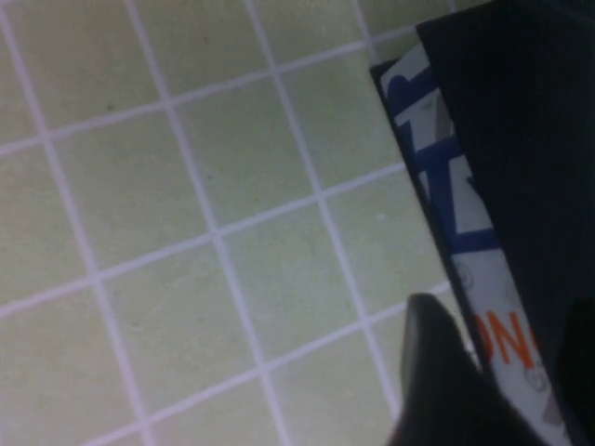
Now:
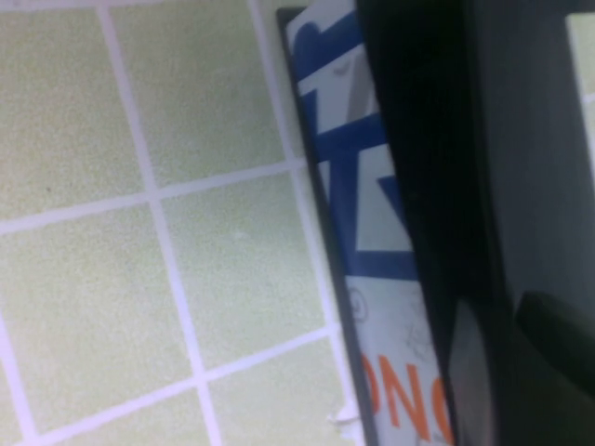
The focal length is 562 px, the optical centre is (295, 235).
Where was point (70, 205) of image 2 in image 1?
[270, 209]
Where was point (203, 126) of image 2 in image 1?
[347, 145]
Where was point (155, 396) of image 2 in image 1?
[336, 333]
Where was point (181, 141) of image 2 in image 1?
[334, 158]
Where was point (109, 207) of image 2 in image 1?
[293, 208]
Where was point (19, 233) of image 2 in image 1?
[242, 230]
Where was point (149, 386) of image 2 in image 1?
[331, 327]
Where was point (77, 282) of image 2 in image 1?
[279, 258]
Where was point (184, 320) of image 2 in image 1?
[349, 281]
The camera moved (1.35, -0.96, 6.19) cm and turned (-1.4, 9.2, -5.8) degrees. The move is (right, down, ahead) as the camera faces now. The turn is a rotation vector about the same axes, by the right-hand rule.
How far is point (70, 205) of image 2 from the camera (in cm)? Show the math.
Same point in image 1: (270, 209)
Lens distortion: small
Without the rotation = (270, 209) rotated by (1.4, -9.2, 5.8) degrees = (182, 187)
Disparity in x = 182 - 70 = 112 px
Pixels from centre = 182 - 295 = -113 px
Depth = (focal length × move right - pixels from centre × move ahead) / disparity = (562 × 1.35 - (-113) × 6.19) / 112 = (758.7 - (-699.47)) / 112 = 1458.17 / 112 = 13.0 cm
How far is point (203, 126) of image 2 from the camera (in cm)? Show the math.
Same point in image 1: (347, 145)
Lens distortion: small
Without the rotation = (347, 145) rotated by (1.4, -9.2, 5.8) degrees = (266, 132)
Disparity in x = 266 - 203 = 63 px
Pixels from centre = 266 - 295 = -29 px
Depth = (focal length × move right - pixels from centre × move ahead) / disparity = (562 × 1.35 - (-29) × 6.19) / 63 = (758.7 - (-179.51)) / 63 = 938.21 / 63 = 14.9 cm
